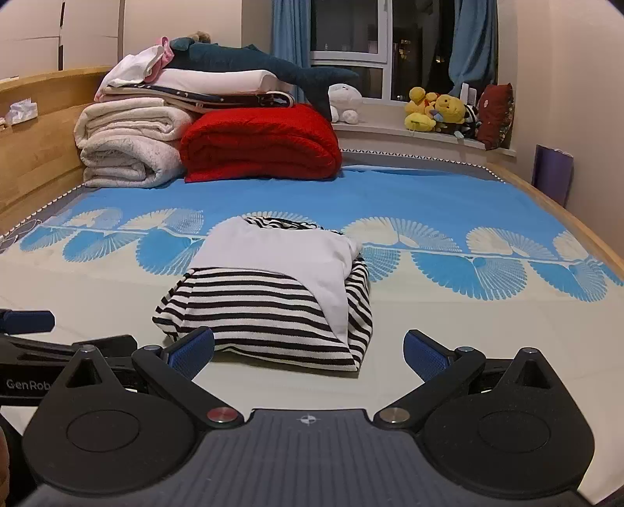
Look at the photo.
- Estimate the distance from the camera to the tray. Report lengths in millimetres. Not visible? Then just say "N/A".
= N/A
- Of the two, point (483,180) and point (507,353), which one is farther back?
= point (483,180)
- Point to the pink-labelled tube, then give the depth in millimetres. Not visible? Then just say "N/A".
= N/A
